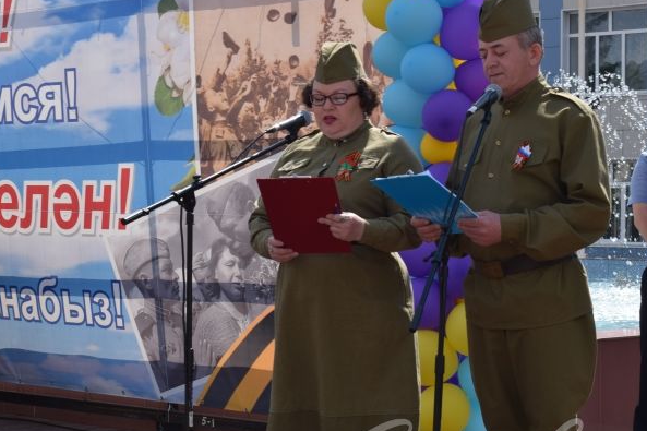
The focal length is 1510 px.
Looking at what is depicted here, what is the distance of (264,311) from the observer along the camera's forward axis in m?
6.61

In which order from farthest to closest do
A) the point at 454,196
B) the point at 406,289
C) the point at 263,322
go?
the point at 263,322 > the point at 406,289 > the point at 454,196

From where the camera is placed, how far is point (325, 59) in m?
4.54

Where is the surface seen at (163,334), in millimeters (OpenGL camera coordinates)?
(-756, -560, -7103)

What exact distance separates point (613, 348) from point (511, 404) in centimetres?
235

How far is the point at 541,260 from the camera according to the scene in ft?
13.8

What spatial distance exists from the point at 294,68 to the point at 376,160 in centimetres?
204

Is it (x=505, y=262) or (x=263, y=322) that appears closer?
(x=505, y=262)

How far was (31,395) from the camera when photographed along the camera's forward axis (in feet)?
26.7

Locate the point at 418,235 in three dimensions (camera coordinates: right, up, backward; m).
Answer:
(0.28, -0.06, -4.38)

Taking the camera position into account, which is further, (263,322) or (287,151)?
(263,322)

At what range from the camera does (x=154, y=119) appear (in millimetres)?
7072

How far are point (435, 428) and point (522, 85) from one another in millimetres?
1097

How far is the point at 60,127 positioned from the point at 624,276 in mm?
17667

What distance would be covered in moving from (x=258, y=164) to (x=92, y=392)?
1.70 m

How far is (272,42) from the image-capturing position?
21.5 ft

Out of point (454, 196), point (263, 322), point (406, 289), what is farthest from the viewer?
point (263, 322)

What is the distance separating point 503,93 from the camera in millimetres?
4347

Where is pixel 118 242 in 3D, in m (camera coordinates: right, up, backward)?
(-0.99, -0.13, -7.27)

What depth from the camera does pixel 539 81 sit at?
436 cm

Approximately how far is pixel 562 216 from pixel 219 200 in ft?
9.23

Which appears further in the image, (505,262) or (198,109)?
(198,109)

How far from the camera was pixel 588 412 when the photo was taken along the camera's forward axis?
21.2 ft
